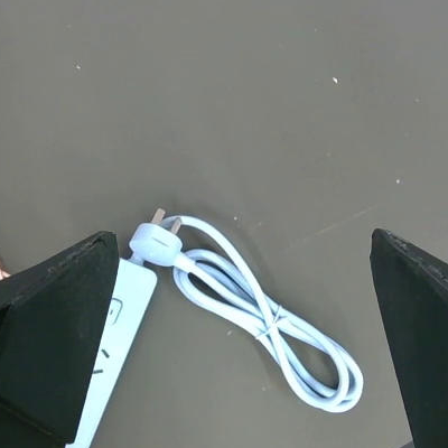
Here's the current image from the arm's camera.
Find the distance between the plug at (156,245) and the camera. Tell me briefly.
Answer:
That's 31.6 centimetres.
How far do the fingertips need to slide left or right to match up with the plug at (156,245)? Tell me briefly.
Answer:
From here, 6.2 centimetres left.
